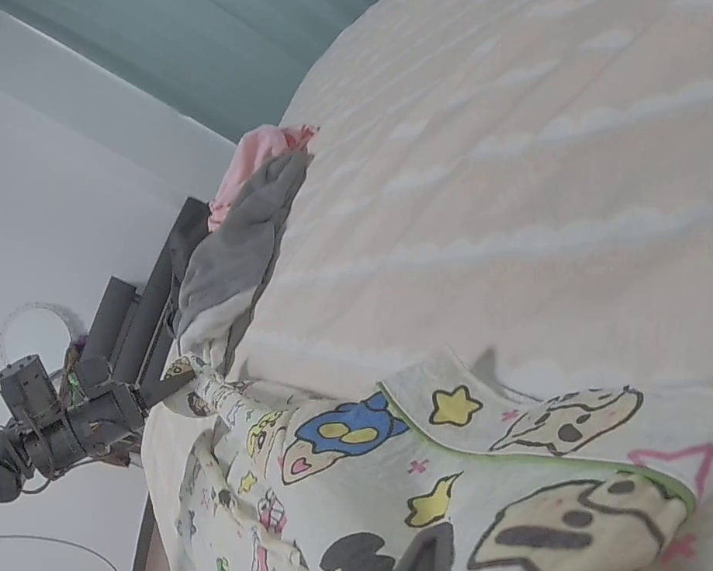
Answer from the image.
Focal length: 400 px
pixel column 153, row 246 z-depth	252.9 cm
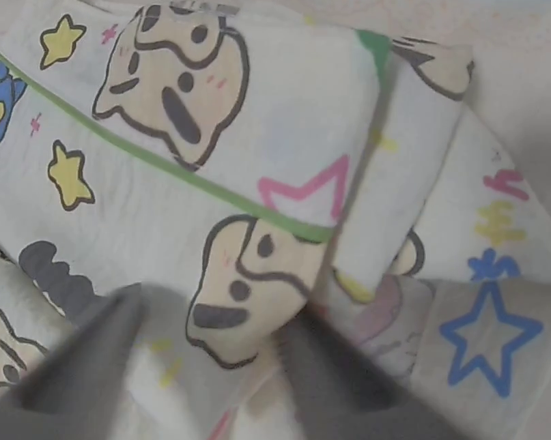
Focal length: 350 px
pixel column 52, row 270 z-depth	12.1 cm
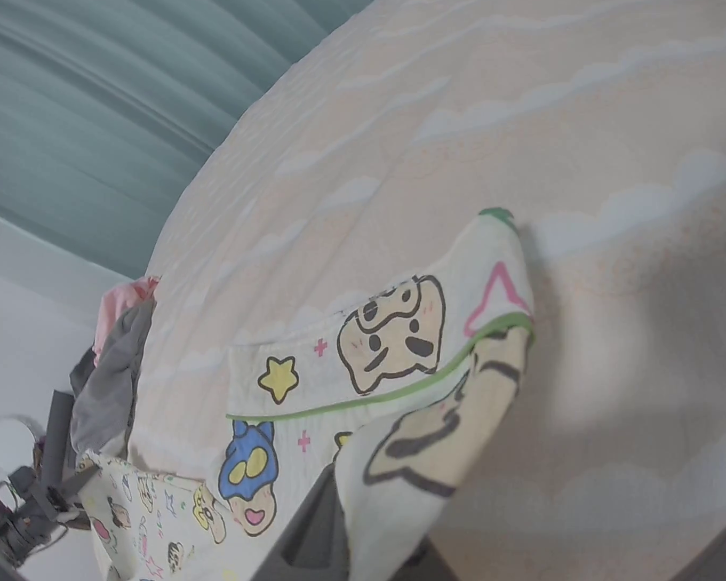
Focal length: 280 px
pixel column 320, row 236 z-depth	15.3 cm
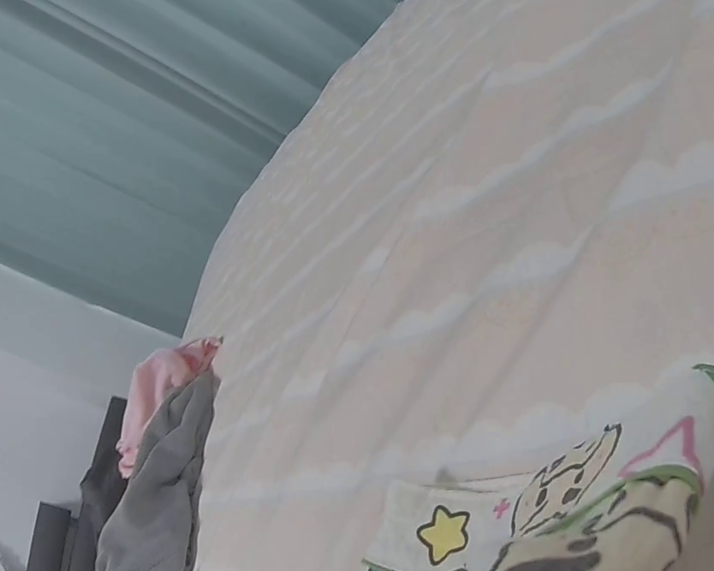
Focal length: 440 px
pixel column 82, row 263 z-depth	216.0 cm
